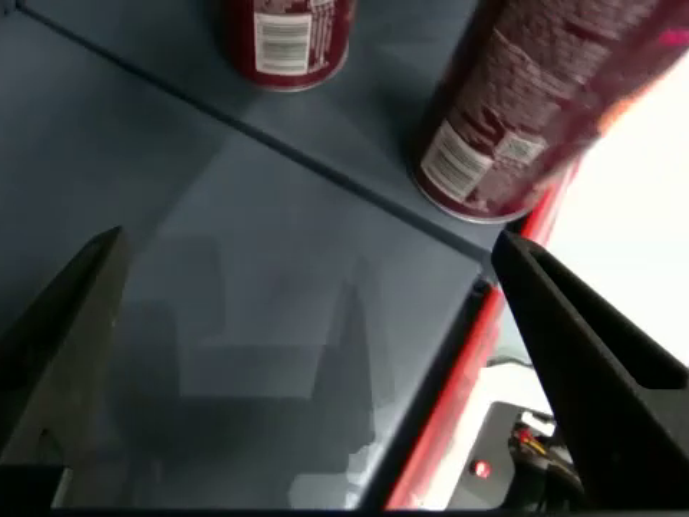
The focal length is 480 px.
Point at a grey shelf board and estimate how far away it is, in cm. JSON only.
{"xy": [294, 296], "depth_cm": 20.4}
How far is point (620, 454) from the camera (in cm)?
8.0
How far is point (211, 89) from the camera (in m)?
0.243
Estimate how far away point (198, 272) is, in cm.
20.8
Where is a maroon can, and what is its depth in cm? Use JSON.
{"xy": [287, 35], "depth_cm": 21.1}
